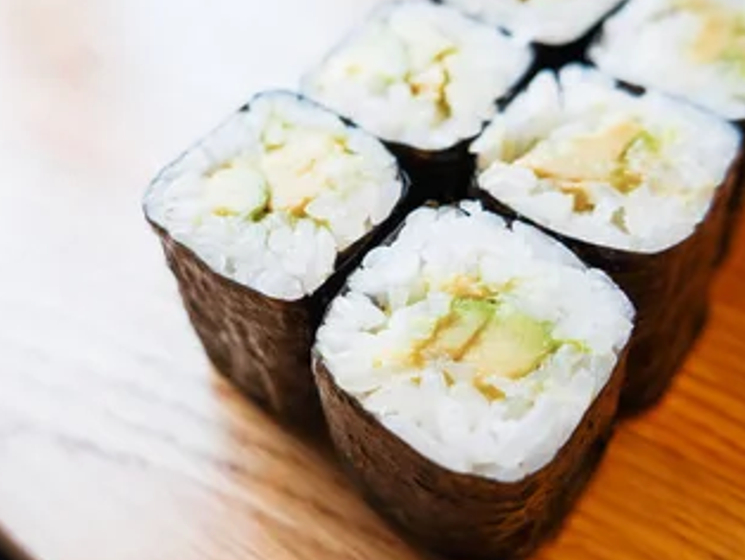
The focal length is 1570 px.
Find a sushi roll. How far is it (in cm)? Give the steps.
Location: (470, 378)
Opposite edges: (470, 202), (470, 554)
Span in the image = 554 − 202 = 352 px
Real span ≈ 3.4 cm
Distance from the camera = focal length × real span ÷ span in the image = 1570 × 3.4 ÷ 352 = 15.2 cm
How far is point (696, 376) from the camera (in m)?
0.179
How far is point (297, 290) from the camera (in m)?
0.155
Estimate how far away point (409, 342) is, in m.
0.151
